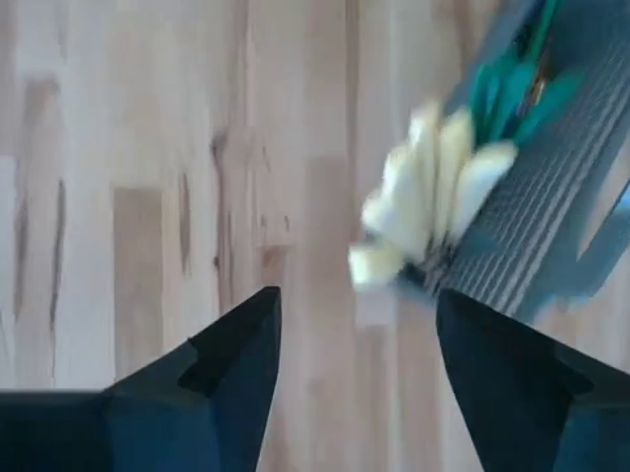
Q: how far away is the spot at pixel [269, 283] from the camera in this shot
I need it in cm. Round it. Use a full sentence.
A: The spot at pixel [269, 283] lies at roughly 40 cm from the camera.
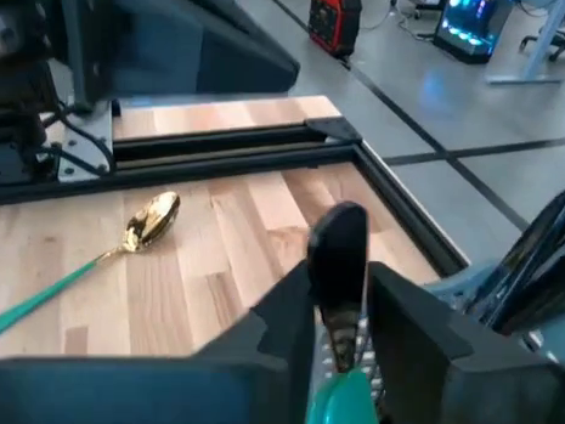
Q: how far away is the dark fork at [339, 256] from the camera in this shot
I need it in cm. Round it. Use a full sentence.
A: The dark fork at [339, 256] lies at roughly 9 cm from the camera.
